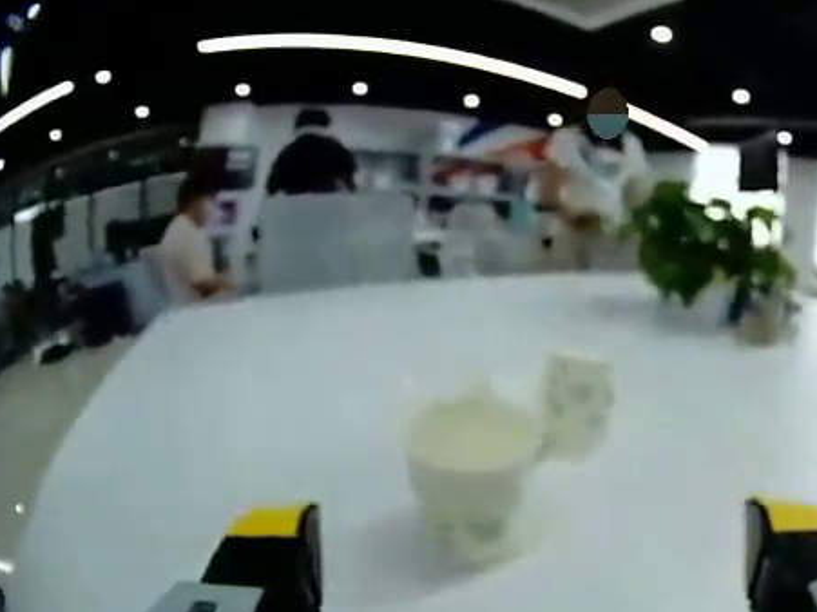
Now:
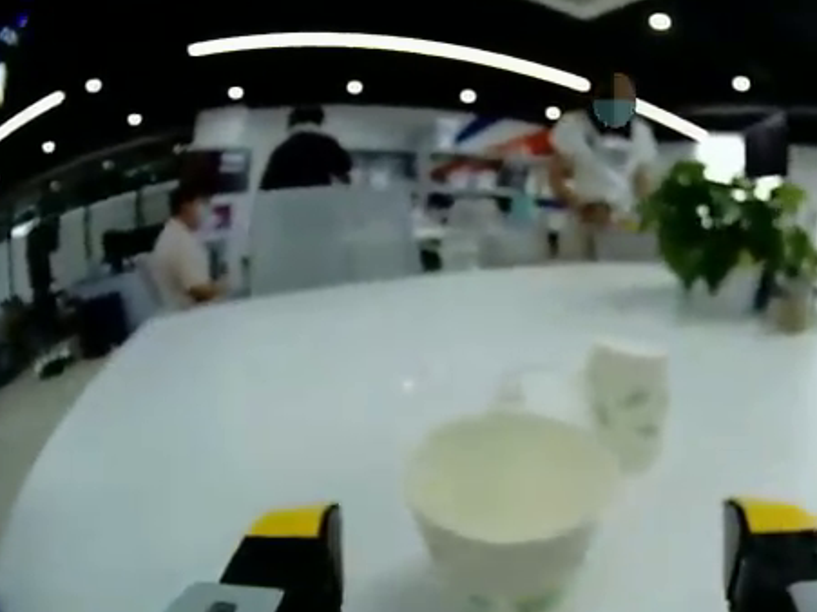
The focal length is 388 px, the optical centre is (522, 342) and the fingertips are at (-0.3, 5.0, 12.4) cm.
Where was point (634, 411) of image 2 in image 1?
[583, 406]
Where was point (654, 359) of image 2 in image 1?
[598, 363]
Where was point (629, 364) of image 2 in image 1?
[576, 366]
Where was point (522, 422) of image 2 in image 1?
[482, 406]
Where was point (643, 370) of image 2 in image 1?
[588, 371]
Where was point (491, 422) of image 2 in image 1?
[459, 405]
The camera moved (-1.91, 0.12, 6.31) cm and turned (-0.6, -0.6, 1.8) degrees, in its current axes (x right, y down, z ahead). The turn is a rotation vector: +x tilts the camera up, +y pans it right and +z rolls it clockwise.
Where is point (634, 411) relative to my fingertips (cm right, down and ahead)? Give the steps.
In image 1: (583, 406)
Lens distortion: too large to triangulate
Estimated depth ≈ 23.3 cm
Right of the camera ≈ 7.0 cm
Down from the camera ≈ 4.3 cm
Offset = (right, down, depth) - fingertips = (7.0, 4.3, 23.3) - (-0.3, 5.0, 12.4) = (7.3, -0.7, 10.9) cm
Would closing now pinch that exact spot? no
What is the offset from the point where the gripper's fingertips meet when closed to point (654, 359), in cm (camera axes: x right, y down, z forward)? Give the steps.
In image 1: (598, 363)
Lens distortion: too large to triangulate
Estimated depth ≈ 23.0 cm
Right of the camera ≈ 8.2 cm
Down from the camera ≈ 1.0 cm
Offset = (right, down, depth) - fingertips = (8.2, 1.0, 23.0) - (-0.3, 5.0, 12.4) = (8.5, -4.0, 10.6) cm
Would closing now pinch that exact spot? no
